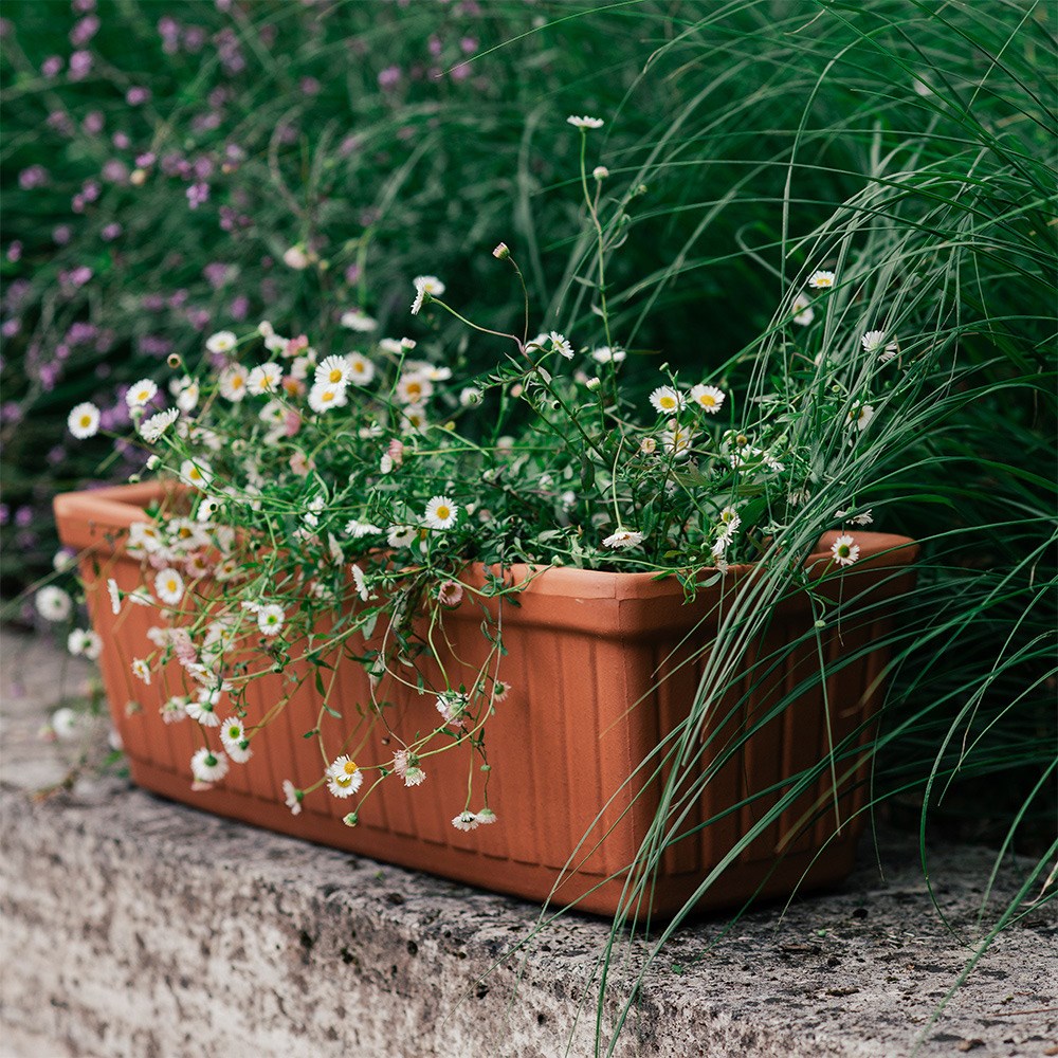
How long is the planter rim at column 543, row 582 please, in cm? 44.3
